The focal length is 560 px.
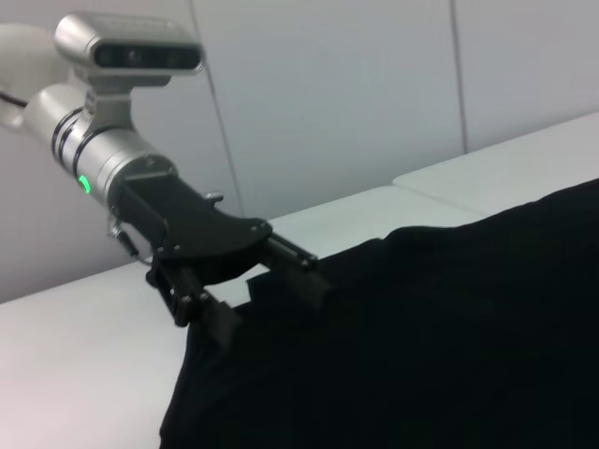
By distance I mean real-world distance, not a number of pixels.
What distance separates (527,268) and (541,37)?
64.1cm

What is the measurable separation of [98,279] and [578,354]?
0.563m

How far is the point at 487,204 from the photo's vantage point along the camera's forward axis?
2.410 ft

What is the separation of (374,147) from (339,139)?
69 mm

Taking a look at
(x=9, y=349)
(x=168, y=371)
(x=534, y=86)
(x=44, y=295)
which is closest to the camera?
(x=168, y=371)

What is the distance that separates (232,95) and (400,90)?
11.61 inches

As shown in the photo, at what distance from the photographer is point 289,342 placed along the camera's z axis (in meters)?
0.494

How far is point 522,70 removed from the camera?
1.020 metres

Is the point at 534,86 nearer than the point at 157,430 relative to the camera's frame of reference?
No

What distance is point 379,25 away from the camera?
0.903 m

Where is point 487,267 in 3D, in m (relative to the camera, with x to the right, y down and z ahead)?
(0.178, 0.040, 0.557)

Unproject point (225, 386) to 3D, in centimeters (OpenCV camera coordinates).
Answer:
(-6.3, 12.6, 44.7)

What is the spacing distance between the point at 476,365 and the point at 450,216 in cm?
32.9

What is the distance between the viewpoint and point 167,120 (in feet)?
2.586

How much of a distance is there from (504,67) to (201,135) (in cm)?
55.7

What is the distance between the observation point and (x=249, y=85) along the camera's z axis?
0.828 metres

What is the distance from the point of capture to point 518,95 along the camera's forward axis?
1.031 meters

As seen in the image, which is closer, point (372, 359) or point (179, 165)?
point (372, 359)

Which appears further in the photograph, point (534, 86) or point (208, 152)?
point (534, 86)

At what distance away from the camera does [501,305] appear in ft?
1.607

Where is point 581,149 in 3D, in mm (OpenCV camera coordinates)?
(422, -118, 874)

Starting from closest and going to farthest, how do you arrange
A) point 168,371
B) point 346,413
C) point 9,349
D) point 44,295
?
point 346,413 < point 168,371 < point 9,349 < point 44,295

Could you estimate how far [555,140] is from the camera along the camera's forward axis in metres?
0.942
